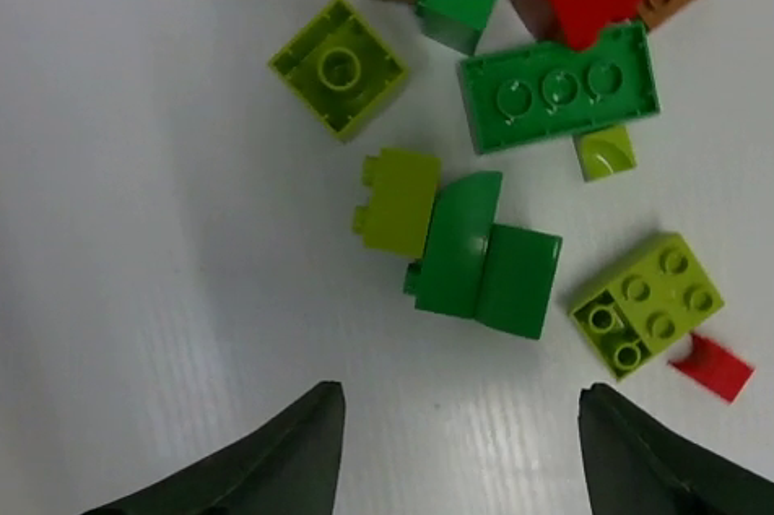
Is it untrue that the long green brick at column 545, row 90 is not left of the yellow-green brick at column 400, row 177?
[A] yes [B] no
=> [B] no
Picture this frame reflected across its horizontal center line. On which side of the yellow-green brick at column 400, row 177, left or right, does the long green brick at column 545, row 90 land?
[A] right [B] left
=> [A] right
